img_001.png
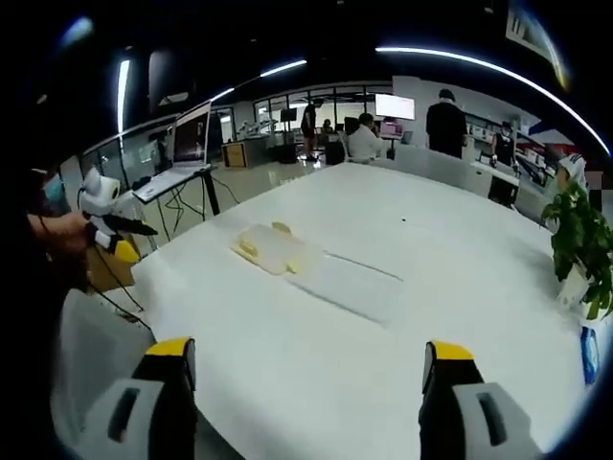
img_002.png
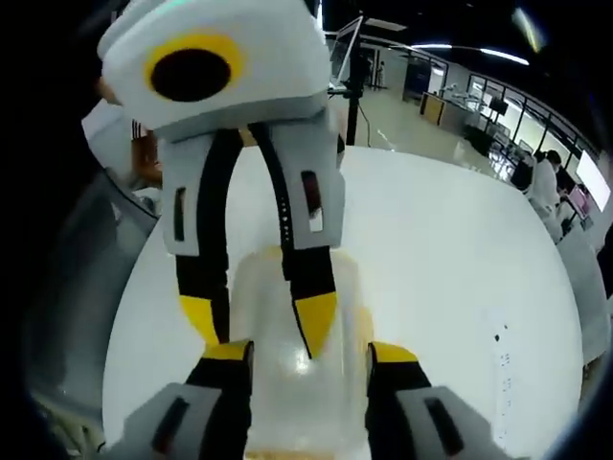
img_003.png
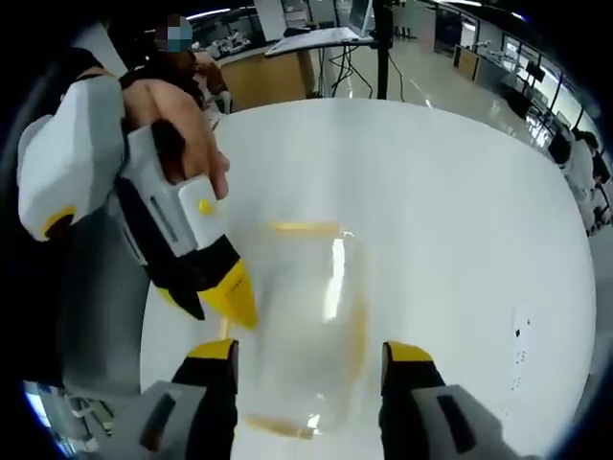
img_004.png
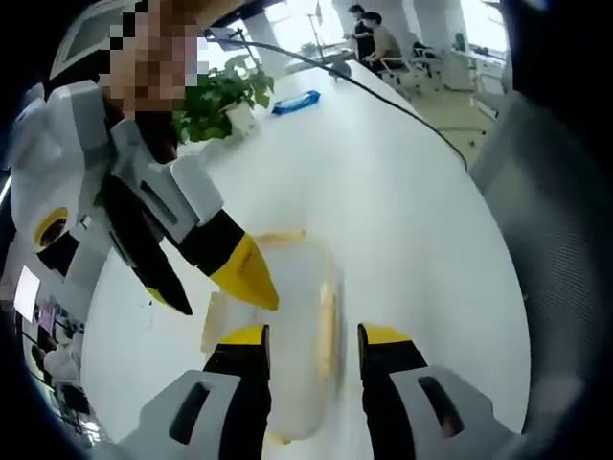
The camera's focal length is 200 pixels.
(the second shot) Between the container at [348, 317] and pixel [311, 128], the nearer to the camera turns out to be pixel [311, 128].
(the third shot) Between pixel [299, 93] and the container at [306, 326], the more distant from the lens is pixel [299, 93].
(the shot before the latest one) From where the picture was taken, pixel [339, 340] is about 19.8 centimeters away.
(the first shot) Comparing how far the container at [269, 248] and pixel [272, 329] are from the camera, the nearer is pixel [272, 329].
